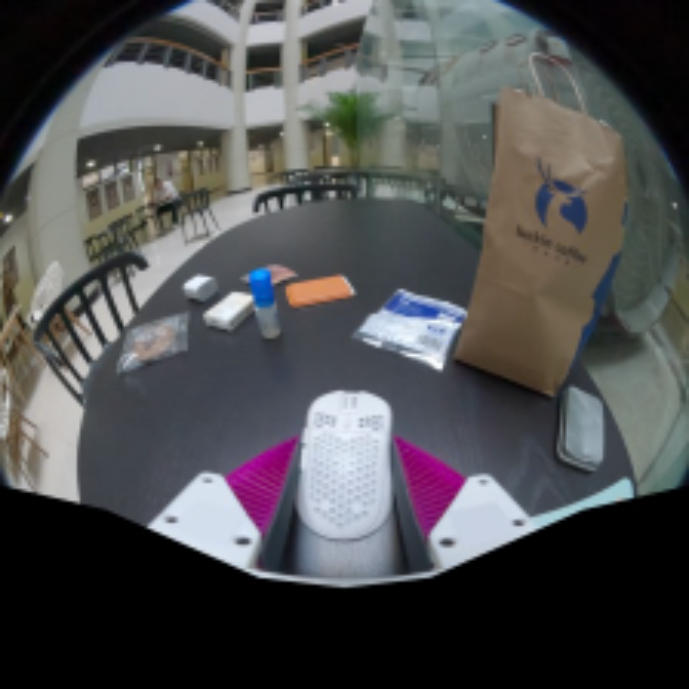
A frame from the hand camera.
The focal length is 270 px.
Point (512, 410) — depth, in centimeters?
Roughly 21.8 cm.
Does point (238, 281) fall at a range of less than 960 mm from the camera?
Yep.
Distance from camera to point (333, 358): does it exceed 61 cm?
Nope.
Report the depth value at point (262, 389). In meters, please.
Roughly 0.252 m.
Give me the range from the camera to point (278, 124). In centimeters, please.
Roughly 489.1 cm.
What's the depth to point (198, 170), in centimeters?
Roughly 495.3 cm.
